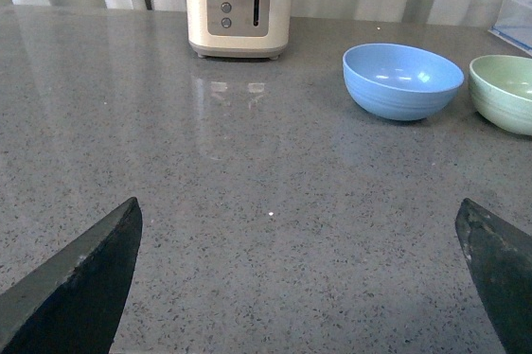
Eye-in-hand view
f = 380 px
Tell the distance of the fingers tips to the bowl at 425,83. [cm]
41.9 centimeters

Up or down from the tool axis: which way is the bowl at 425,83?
down

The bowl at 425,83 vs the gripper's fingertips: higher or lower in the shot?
higher

